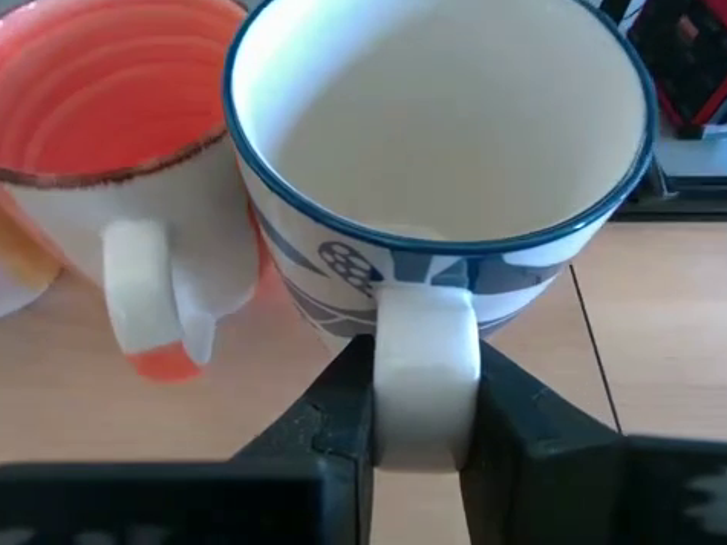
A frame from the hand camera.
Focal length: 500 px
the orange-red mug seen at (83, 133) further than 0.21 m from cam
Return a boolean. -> False
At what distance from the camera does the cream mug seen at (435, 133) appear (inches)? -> It's about 5 in away.
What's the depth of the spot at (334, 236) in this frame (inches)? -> Roughly 3 in.
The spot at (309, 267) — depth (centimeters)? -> Roughly 10 cm.
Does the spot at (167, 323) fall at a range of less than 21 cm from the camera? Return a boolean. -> True
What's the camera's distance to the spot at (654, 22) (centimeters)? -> Somewhere near 155 cm.
